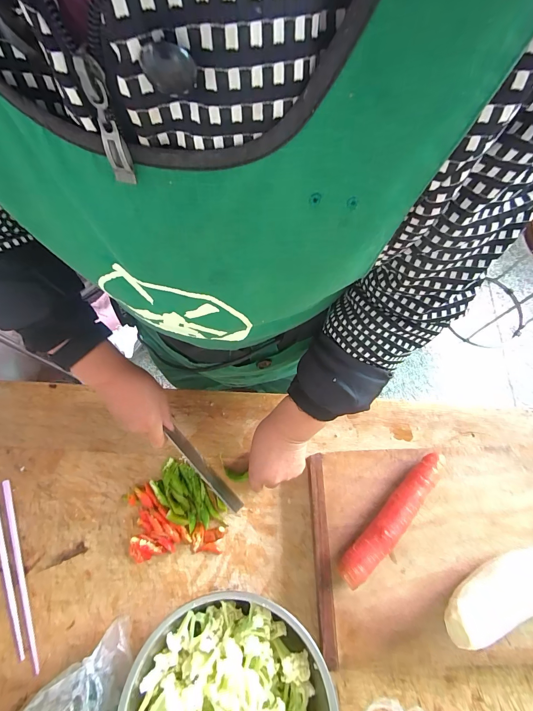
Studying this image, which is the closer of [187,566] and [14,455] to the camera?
[187,566]

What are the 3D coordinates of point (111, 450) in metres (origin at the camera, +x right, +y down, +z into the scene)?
(-0.235, 0.144, 0.474)

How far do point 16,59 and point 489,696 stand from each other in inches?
27.39

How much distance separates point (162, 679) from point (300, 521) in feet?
0.755

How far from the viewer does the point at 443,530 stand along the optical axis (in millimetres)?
410

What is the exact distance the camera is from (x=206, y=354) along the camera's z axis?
0.377 m

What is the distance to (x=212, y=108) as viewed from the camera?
0.352ft

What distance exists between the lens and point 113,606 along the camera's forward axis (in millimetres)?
413

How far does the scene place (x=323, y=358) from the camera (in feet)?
1.084

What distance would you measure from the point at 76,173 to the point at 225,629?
18.65 inches

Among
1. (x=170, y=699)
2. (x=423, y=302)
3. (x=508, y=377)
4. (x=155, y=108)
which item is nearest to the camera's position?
(x=155, y=108)

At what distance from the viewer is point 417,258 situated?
0.224m

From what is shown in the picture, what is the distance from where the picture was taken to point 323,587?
1.270 ft

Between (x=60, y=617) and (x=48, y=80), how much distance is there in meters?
0.561

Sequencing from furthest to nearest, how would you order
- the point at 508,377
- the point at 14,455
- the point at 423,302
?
the point at 508,377
the point at 14,455
the point at 423,302

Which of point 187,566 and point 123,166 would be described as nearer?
point 123,166

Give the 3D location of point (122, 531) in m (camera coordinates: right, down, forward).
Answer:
(-0.203, 0.249, 0.442)

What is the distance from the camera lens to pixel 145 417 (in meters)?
0.379

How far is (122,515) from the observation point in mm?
446

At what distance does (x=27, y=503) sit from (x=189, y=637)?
292mm

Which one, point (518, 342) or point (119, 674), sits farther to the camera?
point (518, 342)

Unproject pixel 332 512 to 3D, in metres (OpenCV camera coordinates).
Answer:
(0.088, 0.209, 0.415)

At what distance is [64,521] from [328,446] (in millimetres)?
397
